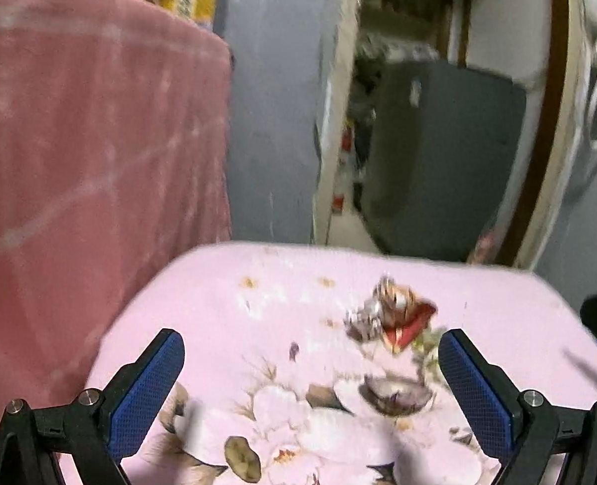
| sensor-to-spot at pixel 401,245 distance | 120.7 cm |
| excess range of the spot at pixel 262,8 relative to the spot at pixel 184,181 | 12.5 cm |
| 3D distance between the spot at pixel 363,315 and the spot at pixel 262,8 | 61.2 cm |
